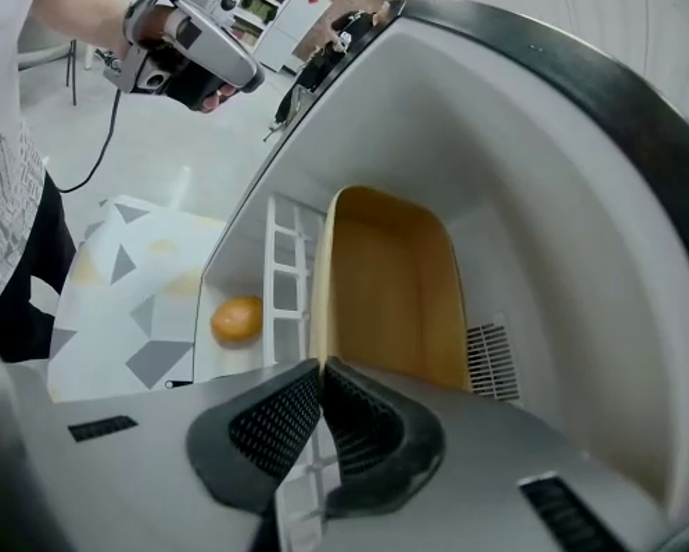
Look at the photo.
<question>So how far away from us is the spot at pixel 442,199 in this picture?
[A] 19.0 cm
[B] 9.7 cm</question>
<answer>[A]</answer>
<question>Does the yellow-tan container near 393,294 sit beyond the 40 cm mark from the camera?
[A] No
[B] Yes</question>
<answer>[A]</answer>
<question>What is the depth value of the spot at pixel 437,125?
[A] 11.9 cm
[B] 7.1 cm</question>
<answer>[A]</answer>
